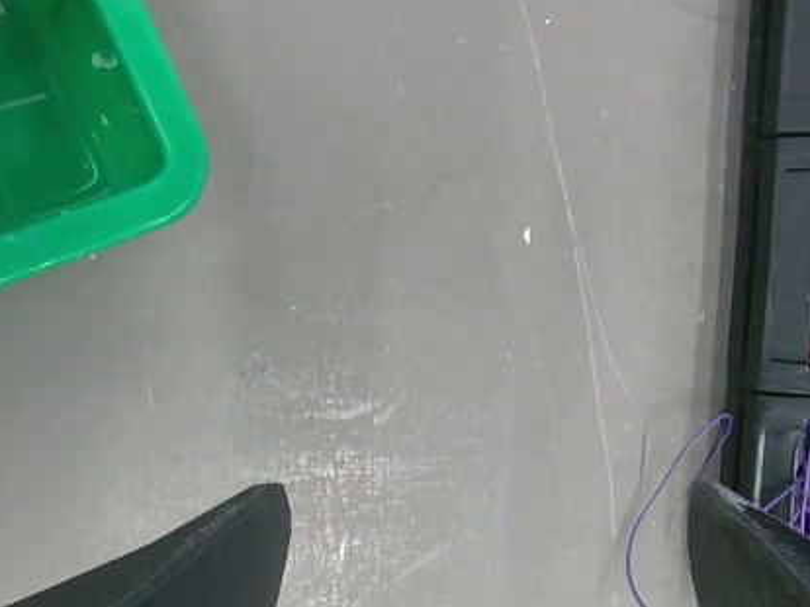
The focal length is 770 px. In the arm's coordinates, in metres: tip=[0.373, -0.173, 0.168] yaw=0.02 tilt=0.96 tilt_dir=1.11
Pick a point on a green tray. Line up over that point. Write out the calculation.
Green tray: pixel (22, 134)
Going straight down, the gripper lands at: (260, 437)
Error right in the picture ≈ -0.071 m
Error up in the picture ≈ 0.096 m
Picture right, in the arm's axes = (cos(yaw), sin(yaw)) = (cos(0.02), sin(0.02)) = (1.000, 0.020)
Picture up, in the arm's axes = (-sin(yaw), cos(yaw)) = (-0.020, 1.000)
Move = error right * picture right + error up * picture up = -0.071 * (1.000, 0.020) + 0.096 * (-0.020, 1.000) = (-0.073, 0.095) m
New position = tip + move = (0.373, -0.173) + (-0.073, 0.095) = (0.300, -0.078) m
Length of the move = sqrt((-0.073)^2 + 0.095^2) = 0.120 m
Already lined up (within 0.02 m)? 0.120 >= 0.02, so no
